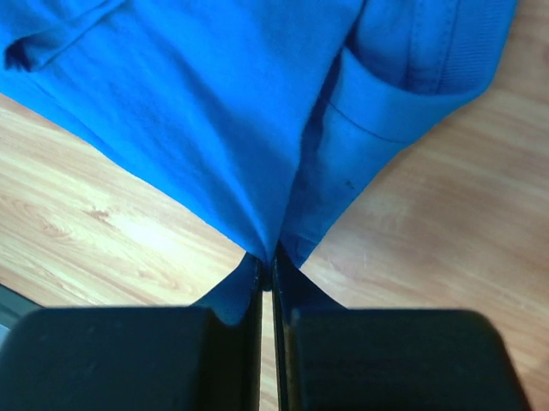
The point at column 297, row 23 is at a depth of 10 cm.
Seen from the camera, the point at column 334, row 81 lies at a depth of 11 cm.
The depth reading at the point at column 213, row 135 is 14 cm.
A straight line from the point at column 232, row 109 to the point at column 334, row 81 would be 4 cm long.
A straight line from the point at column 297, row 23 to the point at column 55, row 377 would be 11 cm long.
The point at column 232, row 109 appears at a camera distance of 13 cm.
